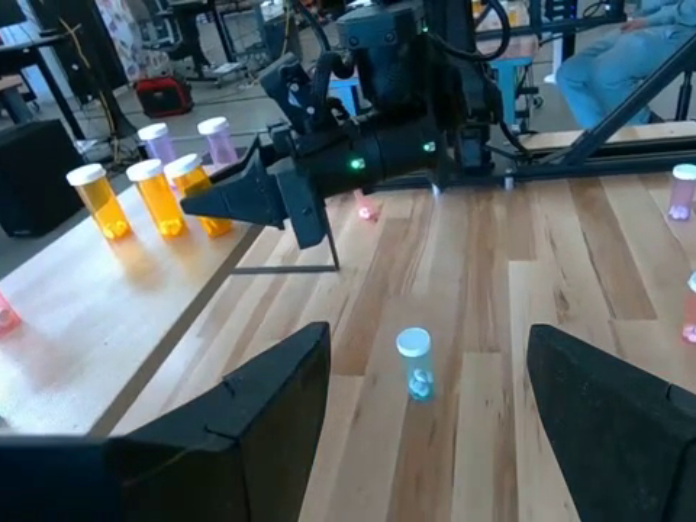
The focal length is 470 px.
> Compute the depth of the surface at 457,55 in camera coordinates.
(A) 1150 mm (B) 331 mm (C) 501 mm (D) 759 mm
(B) 331 mm
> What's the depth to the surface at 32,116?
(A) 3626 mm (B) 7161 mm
(A) 3626 mm
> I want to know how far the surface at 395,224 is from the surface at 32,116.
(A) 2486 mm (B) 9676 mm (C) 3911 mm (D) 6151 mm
(C) 3911 mm
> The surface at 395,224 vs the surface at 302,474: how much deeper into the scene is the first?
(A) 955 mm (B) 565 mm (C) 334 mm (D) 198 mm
(B) 565 mm
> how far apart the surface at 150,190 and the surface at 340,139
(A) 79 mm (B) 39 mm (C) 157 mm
(C) 157 mm
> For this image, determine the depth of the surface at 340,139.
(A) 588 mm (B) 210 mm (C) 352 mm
(C) 352 mm
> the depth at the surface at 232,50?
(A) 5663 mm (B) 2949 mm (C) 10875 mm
(A) 5663 mm
